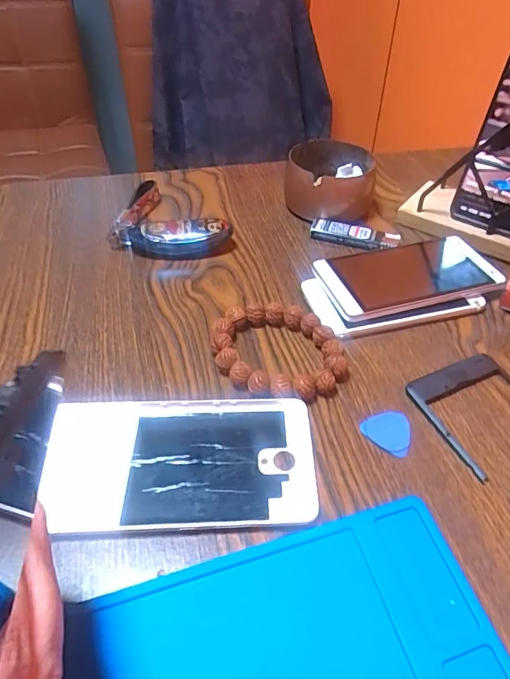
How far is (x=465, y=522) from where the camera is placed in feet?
0.835

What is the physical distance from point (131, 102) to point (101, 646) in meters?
1.025

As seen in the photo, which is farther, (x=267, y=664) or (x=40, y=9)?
(x=40, y=9)

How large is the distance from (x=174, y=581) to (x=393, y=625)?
0.330 feet

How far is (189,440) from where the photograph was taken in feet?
0.946

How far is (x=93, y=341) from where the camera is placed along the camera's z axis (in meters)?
0.343

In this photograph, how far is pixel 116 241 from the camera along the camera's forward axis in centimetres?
42.0

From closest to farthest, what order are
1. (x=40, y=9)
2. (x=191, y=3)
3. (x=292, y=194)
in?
(x=292, y=194)
(x=191, y=3)
(x=40, y=9)

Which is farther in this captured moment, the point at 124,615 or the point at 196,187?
the point at 196,187

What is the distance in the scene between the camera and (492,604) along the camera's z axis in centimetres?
22.8

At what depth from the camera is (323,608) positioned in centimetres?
22.8

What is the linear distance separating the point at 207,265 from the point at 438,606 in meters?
0.288

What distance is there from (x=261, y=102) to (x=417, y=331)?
751mm

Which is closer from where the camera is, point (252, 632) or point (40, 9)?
point (252, 632)

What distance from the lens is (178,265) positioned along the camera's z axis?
0.410m

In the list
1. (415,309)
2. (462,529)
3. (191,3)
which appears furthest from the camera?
(191,3)

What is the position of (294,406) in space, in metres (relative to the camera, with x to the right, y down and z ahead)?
(0.024, 0.040, 0.299)

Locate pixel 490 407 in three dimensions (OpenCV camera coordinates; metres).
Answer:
(0.151, 0.043, 0.305)

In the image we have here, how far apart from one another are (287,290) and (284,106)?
0.694 metres

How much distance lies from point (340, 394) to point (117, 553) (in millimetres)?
153

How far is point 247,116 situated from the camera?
36.89 inches

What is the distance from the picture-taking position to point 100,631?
22.3 centimetres

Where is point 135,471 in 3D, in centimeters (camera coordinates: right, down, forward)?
(-6.4, 7.1, 27.5)
